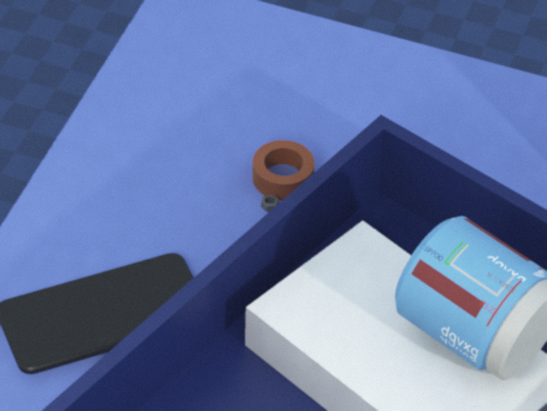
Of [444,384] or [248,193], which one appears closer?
[444,384]

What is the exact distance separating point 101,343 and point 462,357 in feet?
0.92

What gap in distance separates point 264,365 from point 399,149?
8.34 inches

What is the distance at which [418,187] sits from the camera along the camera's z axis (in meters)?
1.67

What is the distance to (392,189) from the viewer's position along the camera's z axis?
5.570ft

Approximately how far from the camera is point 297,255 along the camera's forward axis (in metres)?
1.65

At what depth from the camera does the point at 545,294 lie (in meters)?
1.47

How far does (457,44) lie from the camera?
2.99 m

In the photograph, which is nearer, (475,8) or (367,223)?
(367,223)

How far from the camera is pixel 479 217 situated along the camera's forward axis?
5.395ft

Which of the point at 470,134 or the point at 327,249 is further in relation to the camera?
the point at 470,134

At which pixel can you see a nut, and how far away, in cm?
[268, 199], 170.2 cm

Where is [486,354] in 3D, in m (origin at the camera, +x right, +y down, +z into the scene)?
(0.151, 0.105, 1.481)

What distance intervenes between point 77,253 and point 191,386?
6.46 inches

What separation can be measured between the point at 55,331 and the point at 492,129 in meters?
0.42

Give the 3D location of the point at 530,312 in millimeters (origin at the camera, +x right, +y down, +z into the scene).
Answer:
(180, 75, 1462)

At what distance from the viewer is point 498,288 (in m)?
1.47

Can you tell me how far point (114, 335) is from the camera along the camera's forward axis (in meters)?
1.59
